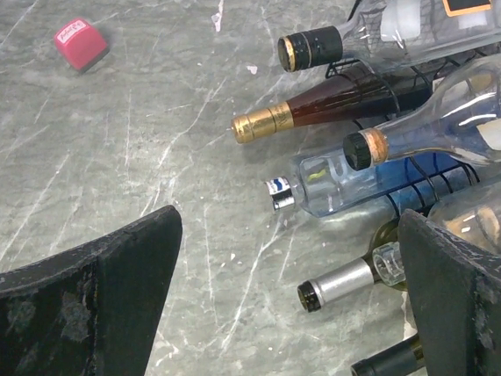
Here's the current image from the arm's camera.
Prompt: Scanning the image right to left, which of the small pink block near x=82, y=46 or the black cap near x=355, y=147 would the arm reach last?
Response: the small pink block

Prompt: Would a robot be mistaken if it reported that the black cap near x=355, y=147 appears right of the small pink block near x=82, y=46 in the camera image?
Response: no

Prompt: Sliding a ruler held flat across the picture from its bottom edge upward, which of the black cap near x=355, y=147 or the small pink block near x=82, y=46 does the ruler reach first?
Response: the black cap

